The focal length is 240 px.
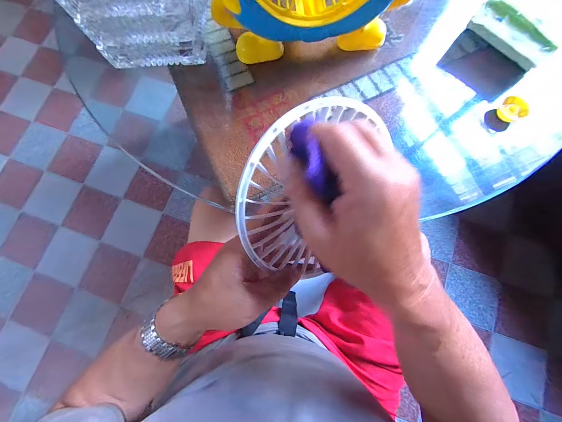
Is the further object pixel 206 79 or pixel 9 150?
pixel 9 150

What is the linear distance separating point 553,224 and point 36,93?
2.305m

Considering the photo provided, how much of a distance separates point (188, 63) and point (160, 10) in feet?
0.246

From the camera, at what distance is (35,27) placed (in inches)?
47.84

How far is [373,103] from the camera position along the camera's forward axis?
14.14 inches

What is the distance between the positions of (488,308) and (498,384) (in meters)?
0.803

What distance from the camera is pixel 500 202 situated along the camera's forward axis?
1008mm

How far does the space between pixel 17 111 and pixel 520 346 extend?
7.520 feet

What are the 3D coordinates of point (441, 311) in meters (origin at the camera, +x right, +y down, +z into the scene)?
(0.119, 0.075, 0.177)

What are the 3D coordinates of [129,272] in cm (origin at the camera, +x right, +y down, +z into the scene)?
(-60.9, 24.7, 95.4)

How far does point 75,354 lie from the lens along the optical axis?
900 millimetres

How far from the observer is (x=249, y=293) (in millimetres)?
217

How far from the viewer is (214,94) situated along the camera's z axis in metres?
0.420

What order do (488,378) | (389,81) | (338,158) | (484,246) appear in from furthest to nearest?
(484,246) → (389,81) → (488,378) → (338,158)

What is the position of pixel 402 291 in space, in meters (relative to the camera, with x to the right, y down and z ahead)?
(0.083, 0.055, 0.163)

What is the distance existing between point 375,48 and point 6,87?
1.815 meters

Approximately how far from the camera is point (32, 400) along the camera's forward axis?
833mm

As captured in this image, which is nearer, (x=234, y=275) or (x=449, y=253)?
(x=234, y=275)

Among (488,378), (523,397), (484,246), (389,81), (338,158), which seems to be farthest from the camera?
(484,246)

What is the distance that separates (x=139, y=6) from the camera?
11.22 inches

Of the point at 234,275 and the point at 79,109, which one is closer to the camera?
the point at 234,275

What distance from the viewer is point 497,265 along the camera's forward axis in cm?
95.0

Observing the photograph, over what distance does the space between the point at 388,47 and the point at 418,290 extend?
39.8 centimetres
